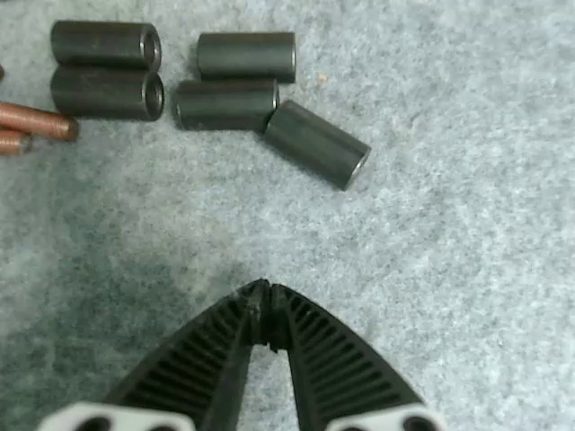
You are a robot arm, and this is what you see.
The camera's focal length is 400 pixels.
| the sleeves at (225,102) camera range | 13.6 cm. |
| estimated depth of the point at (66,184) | 14.4 cm. |
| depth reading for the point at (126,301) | 13.5 cm. |
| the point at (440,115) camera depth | 14.6 cm. |
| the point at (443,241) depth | 13.8 cm. |
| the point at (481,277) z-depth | 13.6 cm. |
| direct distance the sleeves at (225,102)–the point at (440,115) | 7.7 cm. |
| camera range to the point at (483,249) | 13.8 cm. |
